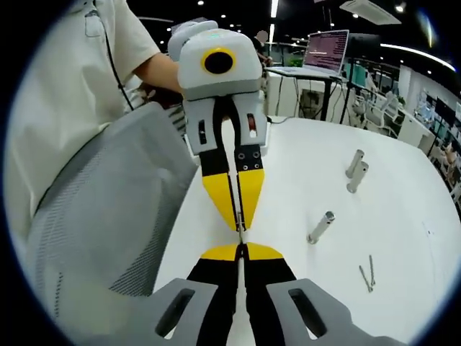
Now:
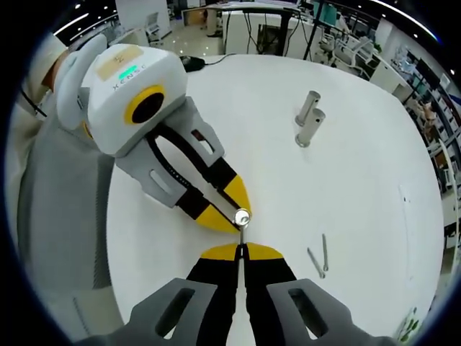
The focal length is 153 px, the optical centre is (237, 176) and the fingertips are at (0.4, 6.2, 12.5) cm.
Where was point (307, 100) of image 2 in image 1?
[355, 157]
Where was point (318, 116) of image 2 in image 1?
[364, 166]
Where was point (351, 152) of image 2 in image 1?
[385, 197]
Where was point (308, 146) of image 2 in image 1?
[356, 191]
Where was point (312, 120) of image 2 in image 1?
[360, 170]
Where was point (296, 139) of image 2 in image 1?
[347, 187]
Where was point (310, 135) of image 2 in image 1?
[358, 183]
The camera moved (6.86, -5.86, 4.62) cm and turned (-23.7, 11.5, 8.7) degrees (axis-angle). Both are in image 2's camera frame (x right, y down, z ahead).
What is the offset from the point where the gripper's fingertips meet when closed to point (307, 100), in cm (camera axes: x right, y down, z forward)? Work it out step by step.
Match in image 1: (355, 157)
Lens distortion: too large to triangulate
Estimated depth ≈ 19.5 cm
Right of the camera ≈ 10.7 cm
Down from the camera ≈ -11.6 cm
From the fingertips = (right, down, depth) - fingertips = (10.7, -11.6, 19.5) - (0.4, 6.2, 12.5) = (10.3, -17.8, 7.0) cm
Between the fingers? no
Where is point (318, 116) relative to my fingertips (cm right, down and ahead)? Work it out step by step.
Match in image 1: (364, 166)
Lens distortion: large, but it has little effect on this depth
Corrected for the turn = (364, 166) rotated by (23.7, -11.5, -8.7) degrees = (324, 85)
Disparity in y = 85 - 116 = -31 px
Pixels from centre = 85 - 176 = -91 px
Depth = (focal length * move down - pixels from centre * move ahead) / disparity = (153 * (-5.86) - (-91) * 4.62) / (-31) = (-896.58 - (-420.42)) / (-31) = -476.16 / (-31) = 15.4 cm
Right of the camera ≈ 9.6 cm
Down from the camera ≈ -7.1 cm
From the fingertips = (right, down, depth) - fingertips = (9.6, -7.1, 15.4) - (0.4, 6.2, 12.5) = (9.2, -13.3, 2.9) cm
Between the fingers? no
